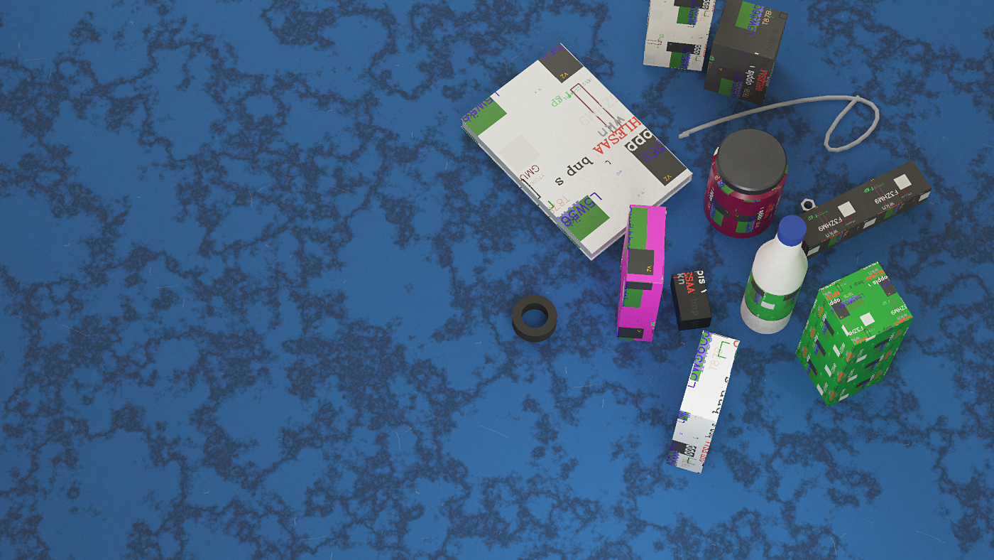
How far from the camera would you say the jar at (745, 183) is (m)?
Answer: 2.39
Check: the box at (745, 50) nearer than 4.4 meters to camera? Return a boolean.
Answer: true
what's the real distance the surface at (518, 84) to the surface at (456, 445)
Answer in m.
Answer: 0.47
Give the depth of the book at (575, 150) relative to the camera. Answer in m.
Answer: 2.52
Depth estimate for the surface at (532, 330), please. Answer in m.
Answer: 2.43
